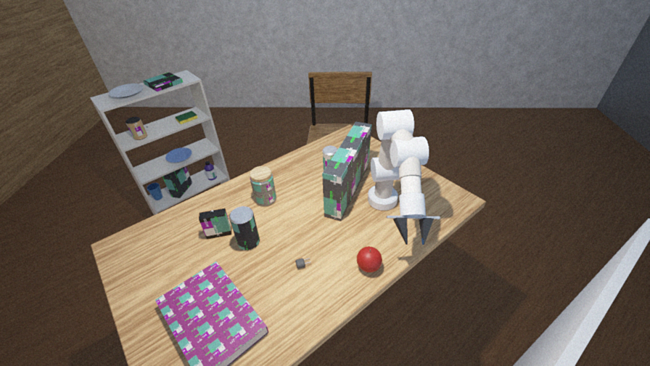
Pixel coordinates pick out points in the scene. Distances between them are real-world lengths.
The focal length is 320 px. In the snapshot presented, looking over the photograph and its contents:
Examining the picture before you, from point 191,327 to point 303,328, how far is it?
25.7 cm

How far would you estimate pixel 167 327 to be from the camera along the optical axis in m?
0.76

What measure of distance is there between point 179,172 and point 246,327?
5.216 feet

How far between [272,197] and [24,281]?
1.96 metres

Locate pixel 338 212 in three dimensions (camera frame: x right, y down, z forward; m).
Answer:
(0.041, 0.090, 0.982)

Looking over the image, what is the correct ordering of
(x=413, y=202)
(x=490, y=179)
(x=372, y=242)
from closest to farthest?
(x=413, y=202), (x=372, y=242), (x=490, y=179)

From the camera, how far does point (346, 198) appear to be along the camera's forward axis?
1.00 metres

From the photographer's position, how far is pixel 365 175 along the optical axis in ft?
3.86

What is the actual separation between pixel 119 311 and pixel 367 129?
34.32 inches

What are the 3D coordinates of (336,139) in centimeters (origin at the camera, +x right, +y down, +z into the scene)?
(4.8, -18.8, 136.6)

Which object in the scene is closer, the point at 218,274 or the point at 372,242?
the point at 218,274

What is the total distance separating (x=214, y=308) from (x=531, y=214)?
89.10 inches

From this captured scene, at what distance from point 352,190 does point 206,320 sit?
22.49 inches

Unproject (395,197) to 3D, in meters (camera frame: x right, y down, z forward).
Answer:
(0.227, 0.046, 1.032)

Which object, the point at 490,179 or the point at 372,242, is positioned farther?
the point at 490,179

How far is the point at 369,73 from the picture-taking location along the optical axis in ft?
6.84

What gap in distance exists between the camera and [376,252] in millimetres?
838

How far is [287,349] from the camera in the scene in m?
0.72

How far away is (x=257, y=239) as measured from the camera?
93.0 cm

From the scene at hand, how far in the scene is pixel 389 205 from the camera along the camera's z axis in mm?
1019

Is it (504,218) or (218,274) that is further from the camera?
(504,218)

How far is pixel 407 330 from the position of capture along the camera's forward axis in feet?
5.43

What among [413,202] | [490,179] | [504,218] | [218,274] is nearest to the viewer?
[413,202]
